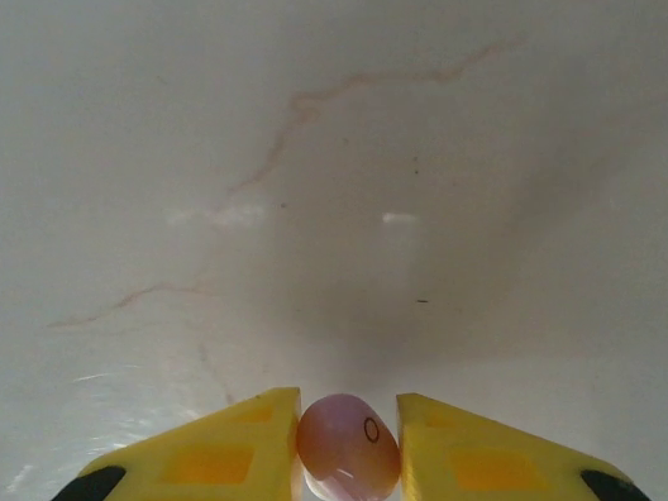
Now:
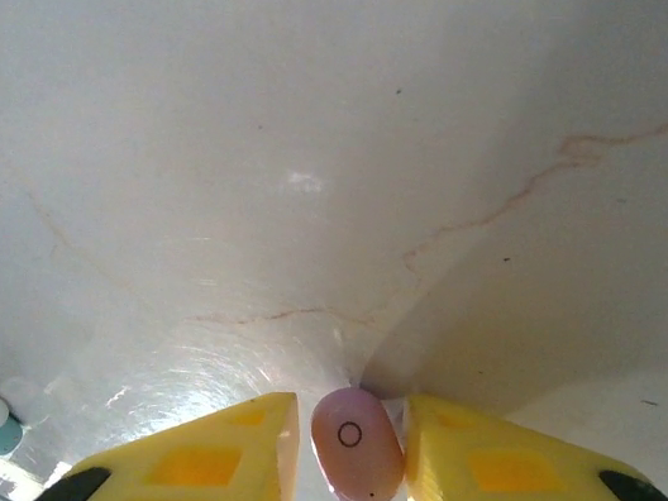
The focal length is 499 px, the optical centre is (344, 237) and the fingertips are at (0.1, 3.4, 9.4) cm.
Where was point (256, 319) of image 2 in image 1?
[103, 311]
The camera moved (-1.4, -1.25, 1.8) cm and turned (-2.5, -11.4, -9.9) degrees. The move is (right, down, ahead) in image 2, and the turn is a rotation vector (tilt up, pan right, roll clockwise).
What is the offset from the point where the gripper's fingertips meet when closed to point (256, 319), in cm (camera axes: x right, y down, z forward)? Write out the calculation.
Match in image 1: (103, 311)
Lens distortion: small
With the camera's turn undone = (103, 311) rotated by (2.5, 11.4, 9.9) degrees = (210, 253)
Parallax in y = 253 − 319 = -66 px
Pixels from centre = 253 − 237 = 16 px
Depth = (focal length × move down − pixels from centre × move ahead) / parallax = (499 × (-1.25) − 16 × 1.8) / (-66) = (-623.75 − 28.8) / (-66) = -652.55 / (-66) = 9.9 cm
Right of the camera = (x − centre x) × depth / focal length = (256 − 344) × 9.9 / 499 = -1.7 cm
Down from the camera = (y − centre y) × depth / focal length = (319 − 237) × 9.9 / 499 = 1.6 cm
Offset = (right, down, depth) − fingertips = (-1.7, 1.6, 9.9) − (0.1, 3.4, 9.4) = (-1.8, -1.8, 0.5) cm
Between the fingers? maybe
